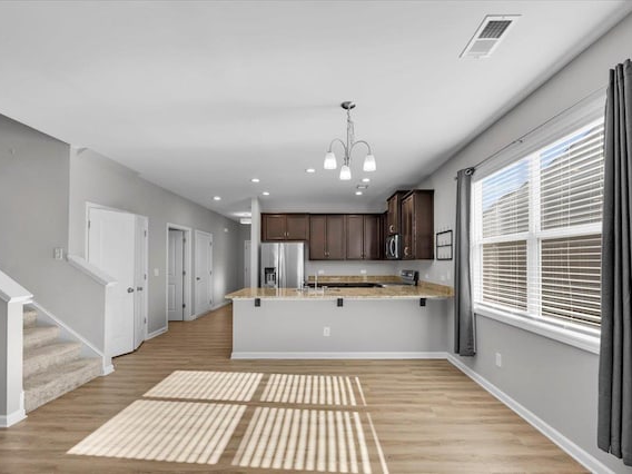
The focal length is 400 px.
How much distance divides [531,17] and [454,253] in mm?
2896

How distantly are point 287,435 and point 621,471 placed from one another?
2040 millimetres

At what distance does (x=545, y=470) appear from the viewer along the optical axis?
7.97 feet

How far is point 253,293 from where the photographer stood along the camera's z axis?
17.4 feet

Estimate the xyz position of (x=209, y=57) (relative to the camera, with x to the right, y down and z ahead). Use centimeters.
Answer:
(-65, -110, 245)

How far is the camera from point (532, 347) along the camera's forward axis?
307 centimetres

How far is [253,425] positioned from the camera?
310 centimetres

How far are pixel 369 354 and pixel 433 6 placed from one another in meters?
4.14

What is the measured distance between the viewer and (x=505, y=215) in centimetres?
362

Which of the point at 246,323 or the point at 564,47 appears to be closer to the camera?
the point at 564,47

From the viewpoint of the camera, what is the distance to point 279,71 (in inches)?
104

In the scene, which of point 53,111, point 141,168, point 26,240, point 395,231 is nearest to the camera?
point 53,111

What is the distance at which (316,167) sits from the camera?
5.36m

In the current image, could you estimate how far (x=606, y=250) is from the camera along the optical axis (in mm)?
2047

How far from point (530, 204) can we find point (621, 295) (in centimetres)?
136

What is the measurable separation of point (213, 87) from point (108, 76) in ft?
2.22

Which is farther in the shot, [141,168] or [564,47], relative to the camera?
[141,168]

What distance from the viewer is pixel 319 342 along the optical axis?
518 centimetres

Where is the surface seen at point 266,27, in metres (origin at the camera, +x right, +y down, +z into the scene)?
(-0.26, -1.12, 2.13)

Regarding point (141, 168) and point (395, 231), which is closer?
point (141, 168)

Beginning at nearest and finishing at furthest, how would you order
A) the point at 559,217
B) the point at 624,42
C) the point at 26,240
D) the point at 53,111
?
the point at 624,42 → the point at 559,217 → the point at 53,111 → the point at 26,240

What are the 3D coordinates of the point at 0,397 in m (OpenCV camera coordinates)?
(-2.47, 1.26, 3.17)

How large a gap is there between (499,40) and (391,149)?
7.48ft
